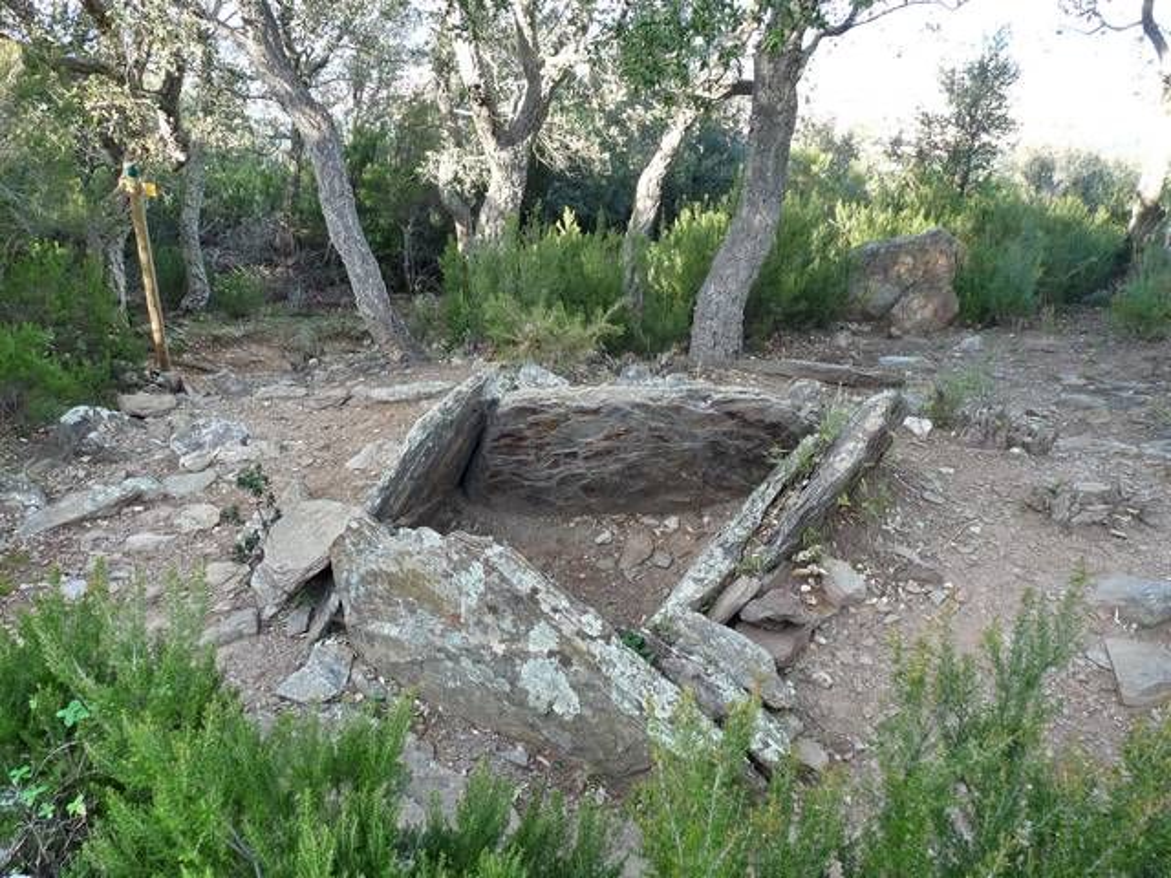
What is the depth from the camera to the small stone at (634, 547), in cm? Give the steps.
Opposite edges: (643, 528), (628, 572)
True size parallel to the image plane: about 21.1 cm
Apparent size = sqrt((643 - 628)^2 + (572 - 528)^2) = 46 px
Focal length: about 830 px
Distance = focal length * true size / apparent size = 830 * 21.1 / 46 = 380.7 cm
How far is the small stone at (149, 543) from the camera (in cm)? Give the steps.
Opposite edges: (124, 541), (173, 541)
True size parallel to the image plane: about 21.7 cm
Apparent size = 173 - 124 = 49 px
Distance = focal length * true size / apparent size = 830 * 21.7 / 49 = 367.6 cm
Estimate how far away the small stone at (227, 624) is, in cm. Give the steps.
Opposite edges: (202, 637), (259, 618)
True size parallel to the image plane: about 22.3 cm
Apparent size = sqrt((259 - 202)^2 + (637 - 618)^2) = 60 px
Distance = focal length * true size / apparent size = 830 * 22.3 / 60 = 308.5 cm
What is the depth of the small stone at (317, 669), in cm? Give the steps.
Opposite edges: (345, 641), (292, 702)
True size parallel to the image plane: about 28.2 cm
Apparent size = sqrt((345 - 292)^2 + (702 - 641)^2) = 81 px
Distance = focal length * true size / apparent size = 830 * 28.2 / 81 = 289.0 cm
